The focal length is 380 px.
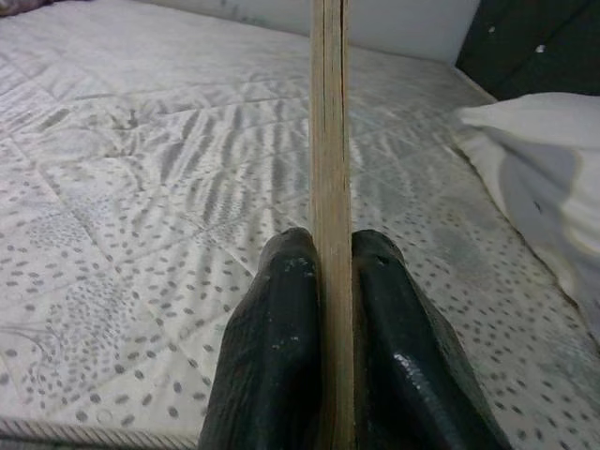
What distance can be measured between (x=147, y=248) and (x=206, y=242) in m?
0.057

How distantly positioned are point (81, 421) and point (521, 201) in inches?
21.63

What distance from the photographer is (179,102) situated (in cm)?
66.2

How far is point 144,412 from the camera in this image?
253mm

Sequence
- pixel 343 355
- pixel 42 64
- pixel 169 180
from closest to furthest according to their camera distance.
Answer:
pixel 343 355 → pixel 169 180 → pixel 42 64

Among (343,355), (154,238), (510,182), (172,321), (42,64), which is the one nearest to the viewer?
(343,355)

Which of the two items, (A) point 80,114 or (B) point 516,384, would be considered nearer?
(B) point 516,384

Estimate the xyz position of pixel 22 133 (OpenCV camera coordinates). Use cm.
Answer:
(-36.2, -11.7, 49.4)

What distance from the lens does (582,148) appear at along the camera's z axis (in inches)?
18.89

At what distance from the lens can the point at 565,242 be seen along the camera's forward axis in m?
0.437

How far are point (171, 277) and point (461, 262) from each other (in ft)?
1.078

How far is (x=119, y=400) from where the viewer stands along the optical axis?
25.7 cm

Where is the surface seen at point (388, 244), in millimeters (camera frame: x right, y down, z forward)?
(18, 4, 81)

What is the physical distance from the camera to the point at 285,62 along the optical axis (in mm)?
984

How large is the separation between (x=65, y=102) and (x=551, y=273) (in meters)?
0.730

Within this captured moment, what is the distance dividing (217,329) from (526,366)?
0.925 feet

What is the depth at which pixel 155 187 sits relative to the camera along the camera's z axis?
0.453 metres

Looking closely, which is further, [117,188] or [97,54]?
[97,54]

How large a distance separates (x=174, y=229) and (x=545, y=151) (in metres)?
0.482

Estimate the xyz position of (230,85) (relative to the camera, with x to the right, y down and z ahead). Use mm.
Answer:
(-146, -278, 770)

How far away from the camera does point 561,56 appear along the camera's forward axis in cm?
87.3

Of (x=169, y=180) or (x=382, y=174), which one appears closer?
(x=169, y=180)

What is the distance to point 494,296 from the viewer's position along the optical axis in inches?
16.52
